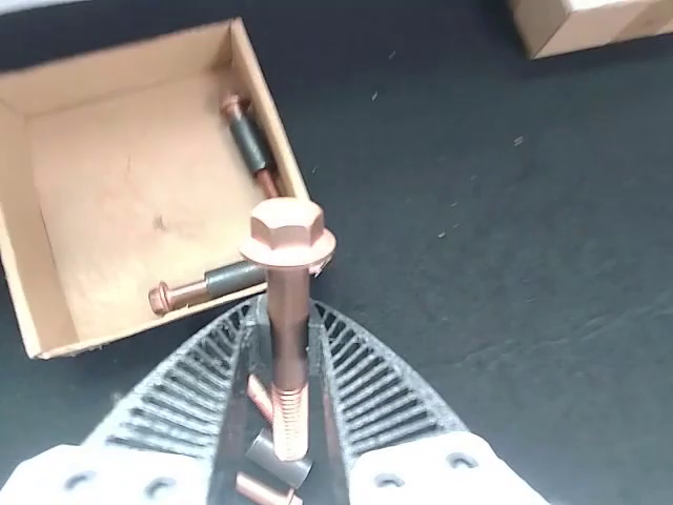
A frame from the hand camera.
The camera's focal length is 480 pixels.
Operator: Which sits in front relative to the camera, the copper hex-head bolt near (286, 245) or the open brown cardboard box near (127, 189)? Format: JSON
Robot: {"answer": "copper hex-head bolt"}
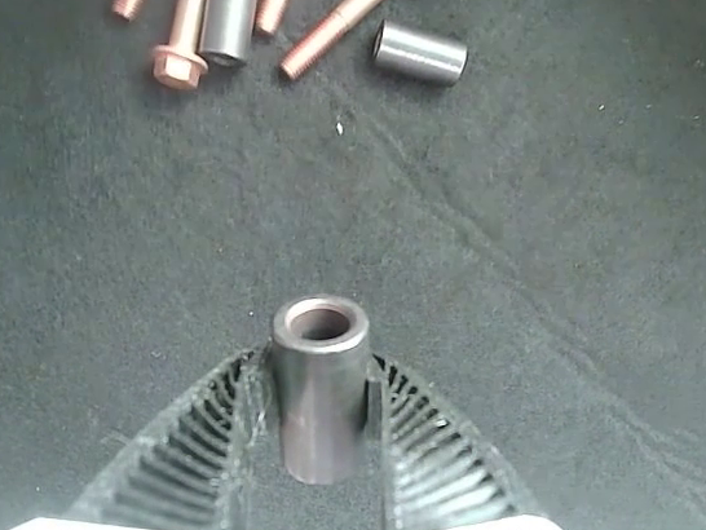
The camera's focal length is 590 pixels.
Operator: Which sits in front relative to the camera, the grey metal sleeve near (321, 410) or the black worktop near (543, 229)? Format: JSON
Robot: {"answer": "grey metal sleeve"}
